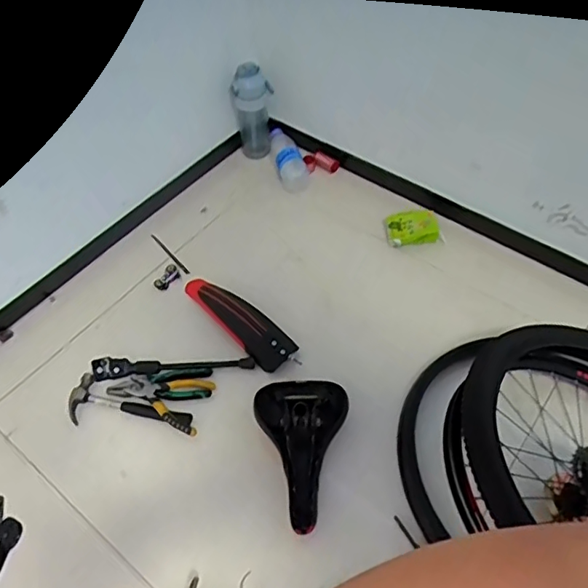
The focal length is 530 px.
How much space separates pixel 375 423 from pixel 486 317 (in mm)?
315

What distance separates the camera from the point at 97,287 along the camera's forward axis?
1108mm

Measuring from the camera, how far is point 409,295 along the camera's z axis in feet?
3.639

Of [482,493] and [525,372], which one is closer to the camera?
[482,493]

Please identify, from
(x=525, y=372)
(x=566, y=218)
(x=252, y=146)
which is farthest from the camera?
(x=252, y=146)

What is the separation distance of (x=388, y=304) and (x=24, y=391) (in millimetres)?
722

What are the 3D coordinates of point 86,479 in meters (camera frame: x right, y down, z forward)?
(-0.343, 0.308, 0.883)

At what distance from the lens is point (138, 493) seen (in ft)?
2.864

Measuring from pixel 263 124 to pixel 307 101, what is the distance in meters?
0.167

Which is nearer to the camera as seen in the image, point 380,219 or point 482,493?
point 482,493

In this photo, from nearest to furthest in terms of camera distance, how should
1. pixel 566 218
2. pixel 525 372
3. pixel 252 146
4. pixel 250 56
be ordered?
pixel 525 372, pixel 566 218, pixel 250 56, pixel 252 146

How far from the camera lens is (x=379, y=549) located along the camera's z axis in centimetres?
79.8

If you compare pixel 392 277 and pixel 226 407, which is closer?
pixel 226 407

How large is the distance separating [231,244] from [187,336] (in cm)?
21.3

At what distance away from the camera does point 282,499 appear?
0.832 m

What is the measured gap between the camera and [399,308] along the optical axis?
111.2cm

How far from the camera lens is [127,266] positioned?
1.141 metres

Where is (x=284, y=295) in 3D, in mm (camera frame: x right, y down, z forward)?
(-19, 4, 1092)

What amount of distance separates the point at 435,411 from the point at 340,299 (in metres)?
0.316

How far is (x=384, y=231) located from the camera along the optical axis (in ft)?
3.789

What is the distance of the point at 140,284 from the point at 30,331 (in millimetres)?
225

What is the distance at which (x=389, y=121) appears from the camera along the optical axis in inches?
38.48

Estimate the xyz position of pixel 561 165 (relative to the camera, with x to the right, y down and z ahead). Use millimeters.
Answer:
(428, -205, 851)
